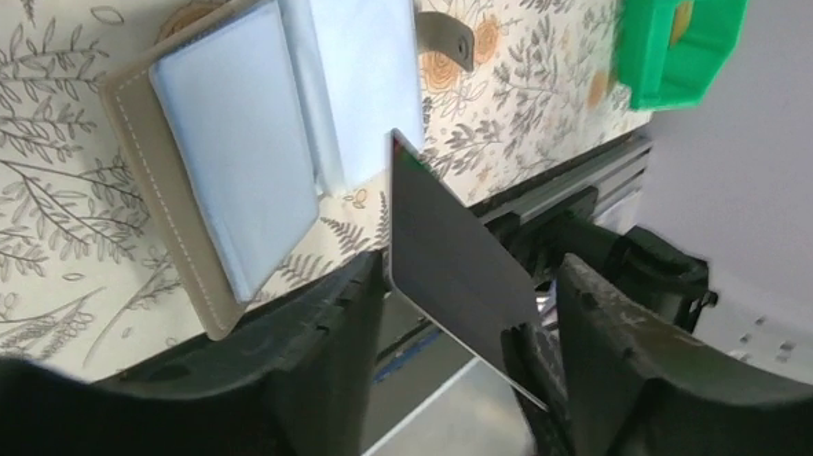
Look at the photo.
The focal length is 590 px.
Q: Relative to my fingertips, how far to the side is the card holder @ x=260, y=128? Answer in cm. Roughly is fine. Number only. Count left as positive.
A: 7
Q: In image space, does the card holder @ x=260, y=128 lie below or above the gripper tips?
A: above
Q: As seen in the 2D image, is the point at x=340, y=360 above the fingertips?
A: no
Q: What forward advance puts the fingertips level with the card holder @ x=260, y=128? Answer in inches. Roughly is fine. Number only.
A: 3
